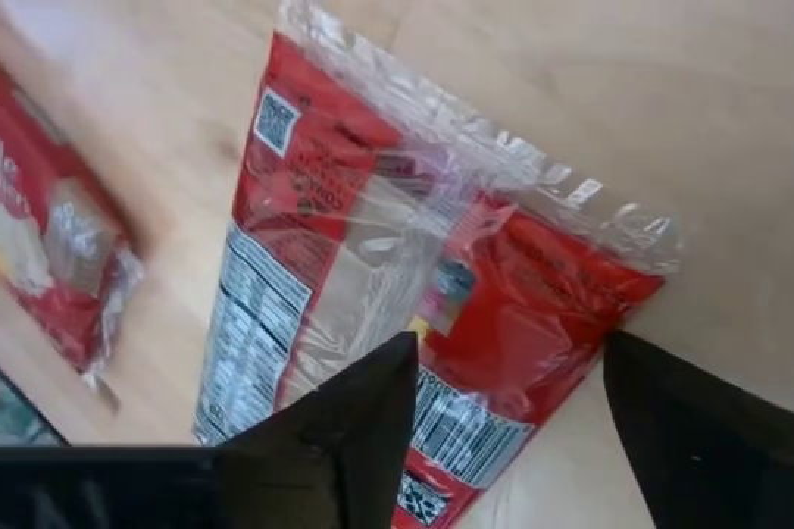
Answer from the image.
<question>Using the camera on my hand, how far up or down is the bag seen at (418,279) from where I point?</question>
<answer>The up/down offset of the bag seen at (418,279) from the tool axis, in the tool frame, is 2.0cm up.</answer>
<question>The bag seen at (418,279) sideways from the fingers: how far?</question>
<answer>Measured sideways from the fingers, the position of the bag seen at (418,279) is 1.9cm left.</answer>
